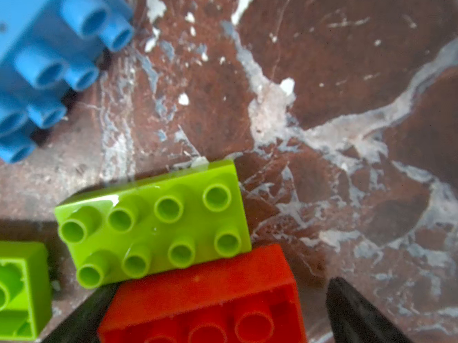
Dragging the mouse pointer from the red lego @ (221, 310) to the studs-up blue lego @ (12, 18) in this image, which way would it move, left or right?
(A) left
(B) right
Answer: A
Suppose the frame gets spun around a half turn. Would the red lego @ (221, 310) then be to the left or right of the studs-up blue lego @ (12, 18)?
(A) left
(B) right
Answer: A
